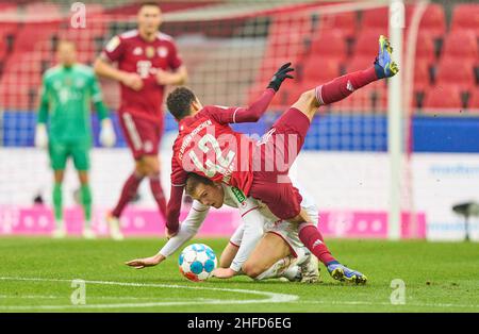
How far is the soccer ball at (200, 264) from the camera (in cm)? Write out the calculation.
Edges: (177, 262), (217, 262)
Physical size ≈ 27.3 cm
Size in the image = 217 − 177 = 40 px
Focal length ≈ 1230 px
Distance from the camera = focal length × physical size ÷ size in the image = 1230 × 27.3 ÷ 40 = 839.5 cm
